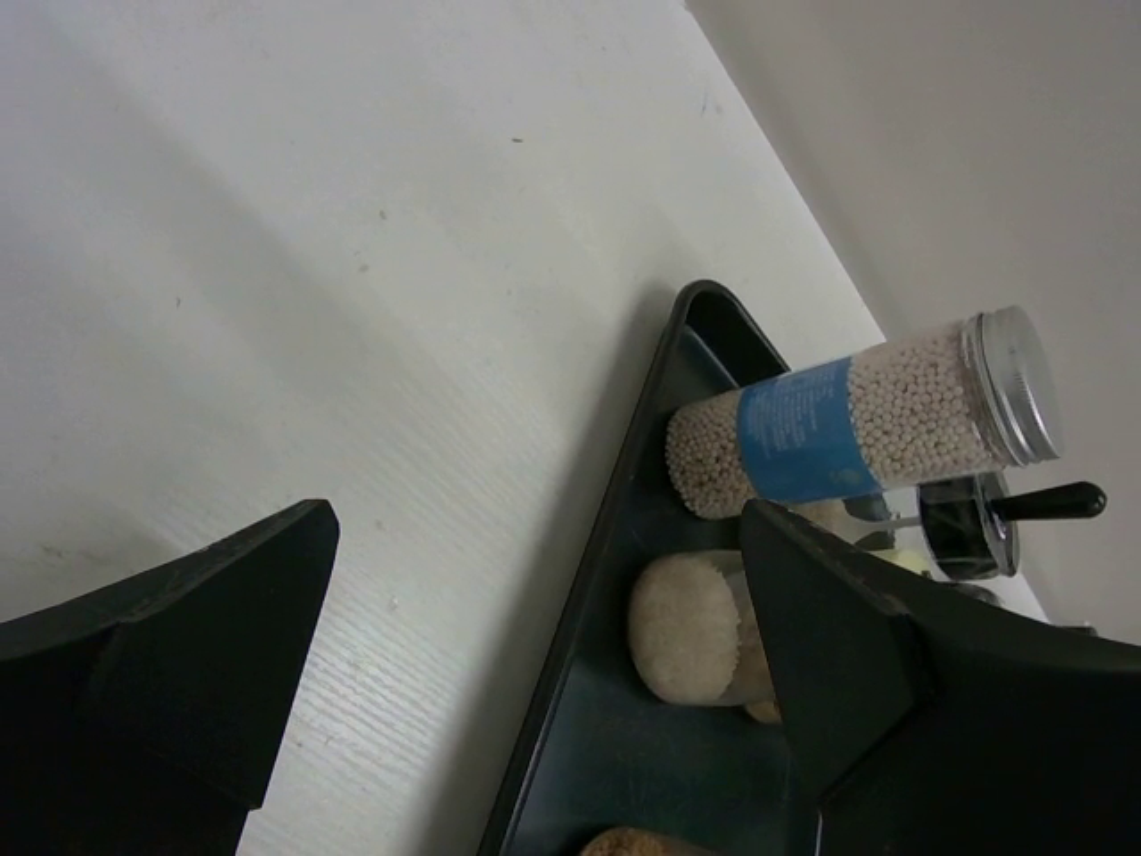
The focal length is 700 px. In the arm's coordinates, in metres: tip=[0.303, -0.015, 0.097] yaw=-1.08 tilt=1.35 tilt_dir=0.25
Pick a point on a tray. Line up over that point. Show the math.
Tray: at (608, 757)
Going straight down, the gripper lands at: (335, 567)
Error right in the image ~ 0.120 m
Error up in the image ~ -0.058 m
Image right, in the arm's axes = (cos(yaw), sin(yaw)) = (cos(-1.08), sin(-1.08)) = (0.471, -0.882)
Image up, in the arm's axes = (-sin(yaw), cos(yaw)) = (0.882, 0.471)
Move = error right * image right + error up * image up = 0.120 * (0.471, -0.882) + (-0.058) * (0.882, 0.471) = (0.005, -0.133) m
Target = tip + move = (0.303, -0.015) + (0.005, -0.133) = (0.308, -0.148) m
Length of the move = sqrt(0.005**2 + (-0.133)**2) = 0.133 m
Lined up before moving (within 0.02 m)? 0.133 >= 0.02, so no
